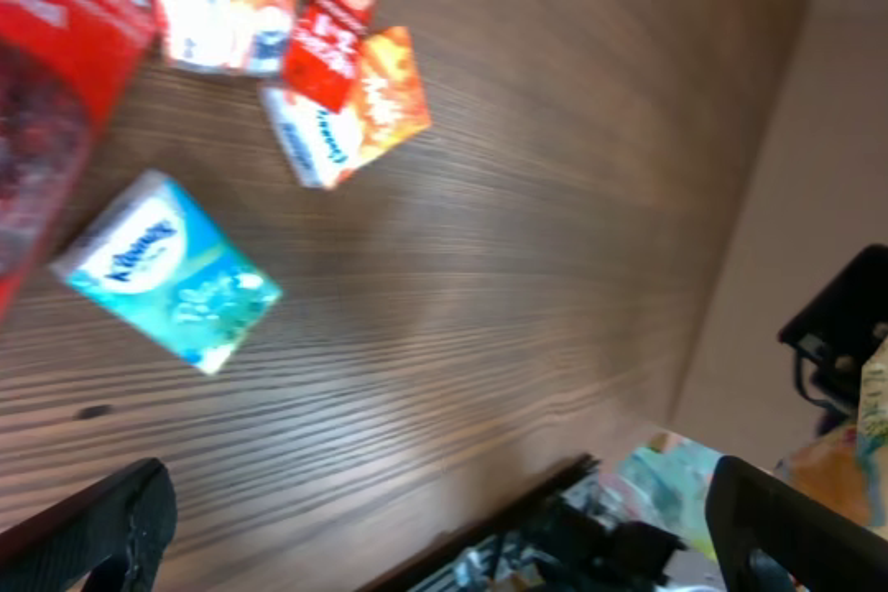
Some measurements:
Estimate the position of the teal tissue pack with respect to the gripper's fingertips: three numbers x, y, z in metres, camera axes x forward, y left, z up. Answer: (0.108, 0.103, 0.044)
